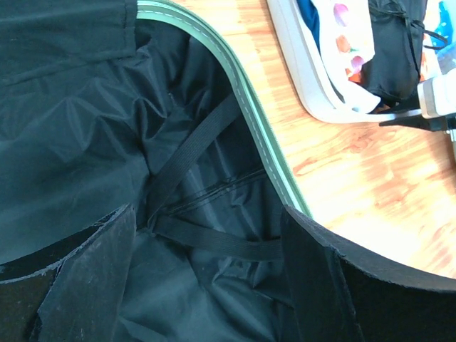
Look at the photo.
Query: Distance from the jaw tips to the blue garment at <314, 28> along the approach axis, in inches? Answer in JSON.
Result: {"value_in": 13.2}
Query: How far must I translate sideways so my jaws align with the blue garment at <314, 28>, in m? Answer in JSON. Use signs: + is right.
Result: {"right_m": 0.143}
